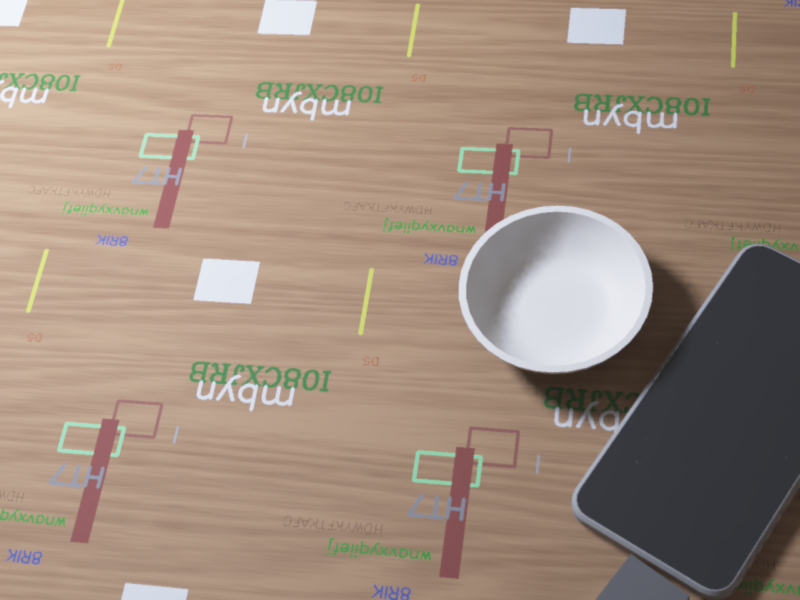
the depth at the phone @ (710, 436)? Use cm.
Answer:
58.9 centimeters
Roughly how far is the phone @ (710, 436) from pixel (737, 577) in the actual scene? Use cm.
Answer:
6.0 centimeters
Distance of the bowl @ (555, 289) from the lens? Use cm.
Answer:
63.6 centimeters
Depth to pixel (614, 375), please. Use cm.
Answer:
61.7 centimeters
